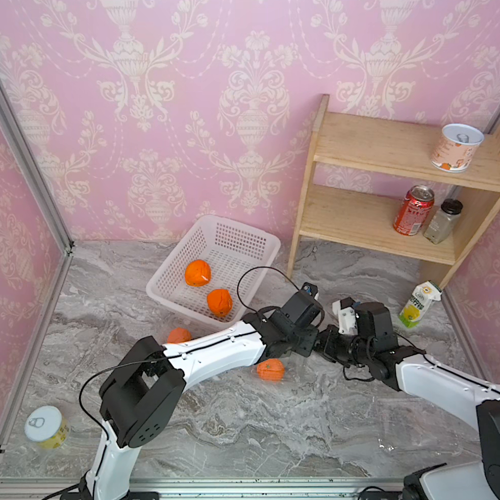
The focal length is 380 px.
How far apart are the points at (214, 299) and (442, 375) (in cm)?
57.4
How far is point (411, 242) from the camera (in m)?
0.94
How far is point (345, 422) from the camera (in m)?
0.87
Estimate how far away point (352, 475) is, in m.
0.80
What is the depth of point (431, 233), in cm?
91.4
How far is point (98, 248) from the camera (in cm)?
121.7
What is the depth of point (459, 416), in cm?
53.2
